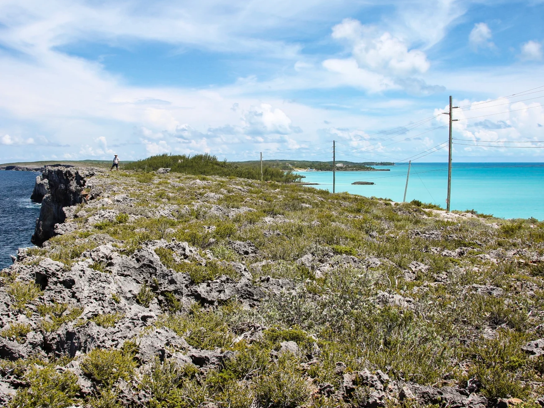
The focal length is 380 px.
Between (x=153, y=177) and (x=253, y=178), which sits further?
(x=253, y=178)

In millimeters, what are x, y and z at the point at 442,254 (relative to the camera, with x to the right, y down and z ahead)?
(6229, 1846, 14490)

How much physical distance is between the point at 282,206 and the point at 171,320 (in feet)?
50.5

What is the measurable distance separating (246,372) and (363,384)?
1750 mm

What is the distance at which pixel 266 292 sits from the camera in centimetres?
962

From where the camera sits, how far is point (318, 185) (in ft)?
192

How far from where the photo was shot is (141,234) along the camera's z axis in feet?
42.9

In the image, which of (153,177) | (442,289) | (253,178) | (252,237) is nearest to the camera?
(442,289)

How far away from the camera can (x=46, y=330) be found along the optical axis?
701cm

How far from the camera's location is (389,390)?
18.3ft

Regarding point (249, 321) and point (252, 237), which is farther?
point (252, 237)

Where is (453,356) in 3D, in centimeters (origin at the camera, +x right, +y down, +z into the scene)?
(325, 275, 720)

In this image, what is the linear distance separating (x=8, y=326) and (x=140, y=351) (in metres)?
2.91

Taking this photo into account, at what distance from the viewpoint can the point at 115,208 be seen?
58.1 feet

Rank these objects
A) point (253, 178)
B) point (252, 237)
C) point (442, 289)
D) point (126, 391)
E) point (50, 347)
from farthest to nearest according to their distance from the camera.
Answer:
point (253, 178) → point (252, 237) → point (442, 289) → point (50, 347) → point (126, 391)

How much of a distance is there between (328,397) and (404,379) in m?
1.46

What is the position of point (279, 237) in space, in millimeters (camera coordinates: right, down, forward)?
(259, 1319, 15182)

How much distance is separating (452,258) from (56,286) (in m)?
12.6

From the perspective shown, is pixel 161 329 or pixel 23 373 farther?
pixel 161 329

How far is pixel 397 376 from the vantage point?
20.3ft

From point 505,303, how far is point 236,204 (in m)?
14.0

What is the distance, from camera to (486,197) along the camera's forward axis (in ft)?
238

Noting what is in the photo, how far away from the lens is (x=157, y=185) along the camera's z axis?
26783mm
